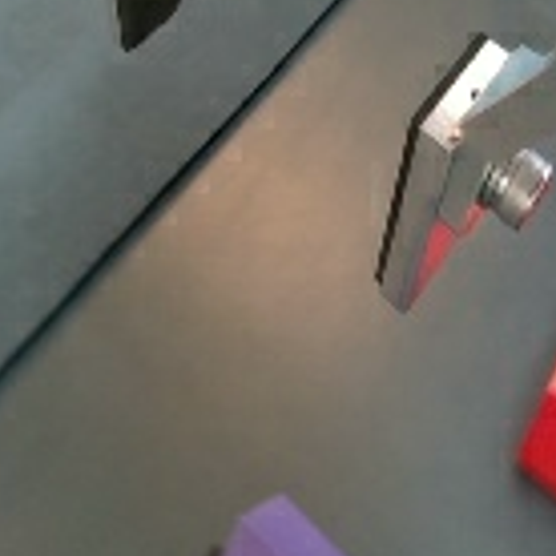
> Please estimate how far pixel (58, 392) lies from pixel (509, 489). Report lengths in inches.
8.7in
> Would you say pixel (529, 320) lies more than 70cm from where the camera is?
no
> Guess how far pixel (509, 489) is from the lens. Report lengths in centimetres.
29.3cm
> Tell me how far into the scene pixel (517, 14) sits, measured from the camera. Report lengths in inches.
17.6in
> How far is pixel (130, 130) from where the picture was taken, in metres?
0.362m
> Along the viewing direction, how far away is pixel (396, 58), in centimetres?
42.9cm
